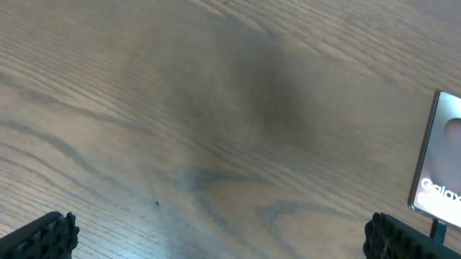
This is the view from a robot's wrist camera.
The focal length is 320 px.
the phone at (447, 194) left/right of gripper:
right
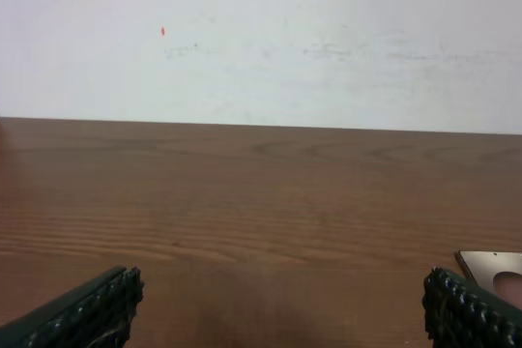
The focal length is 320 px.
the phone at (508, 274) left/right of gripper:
right
